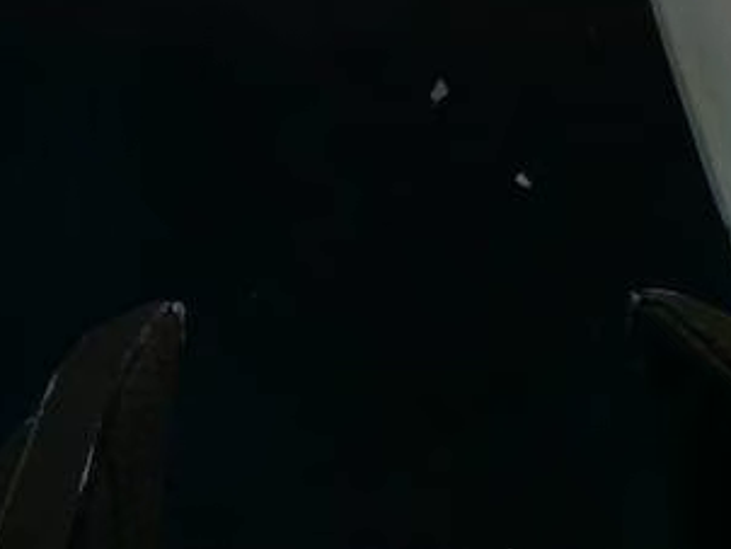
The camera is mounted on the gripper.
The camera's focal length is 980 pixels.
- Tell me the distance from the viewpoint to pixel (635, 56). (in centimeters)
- 101.8 centimeters
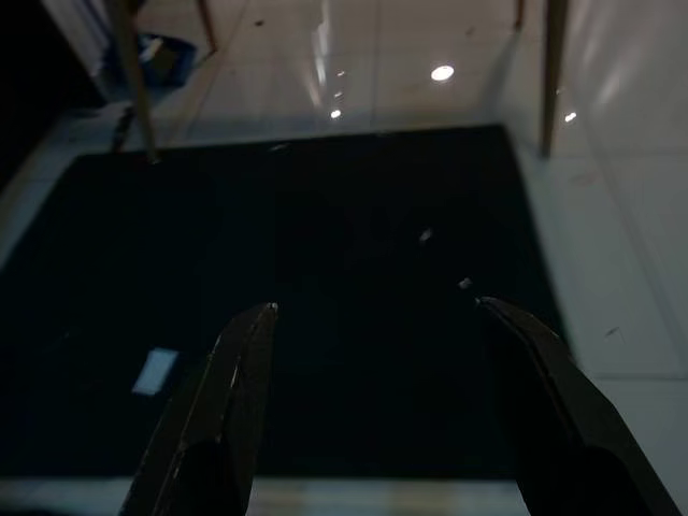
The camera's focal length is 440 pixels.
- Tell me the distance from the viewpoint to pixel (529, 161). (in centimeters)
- 105.7 centimeters
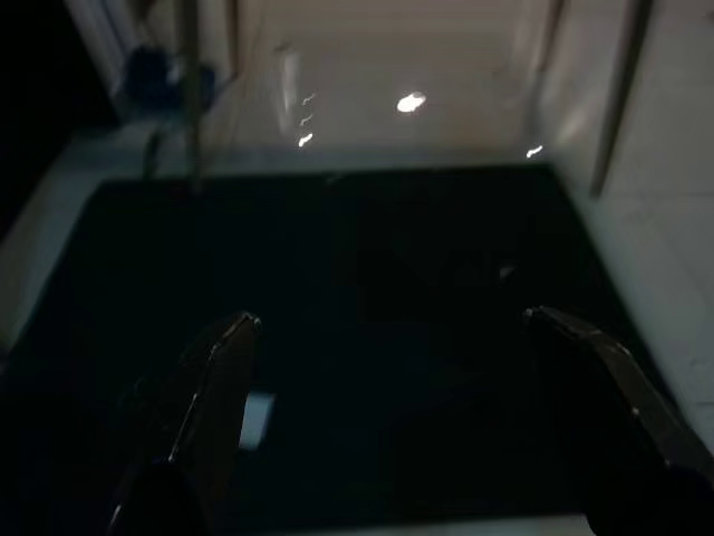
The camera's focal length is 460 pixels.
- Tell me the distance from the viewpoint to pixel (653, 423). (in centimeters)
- 6.8 centimeters
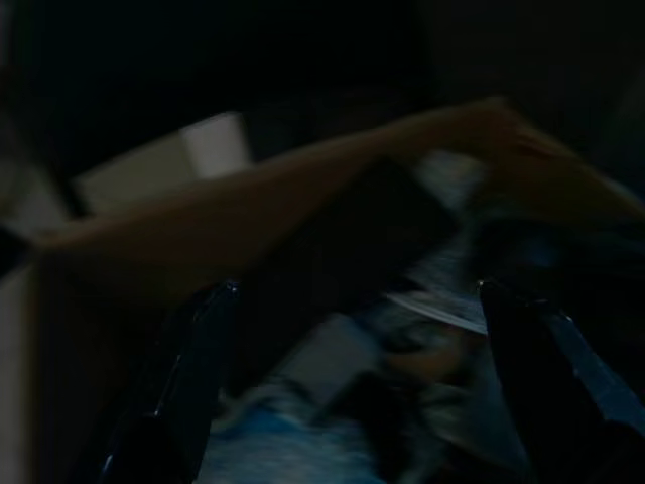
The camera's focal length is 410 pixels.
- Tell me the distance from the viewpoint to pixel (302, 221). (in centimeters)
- 41.9 centimeters
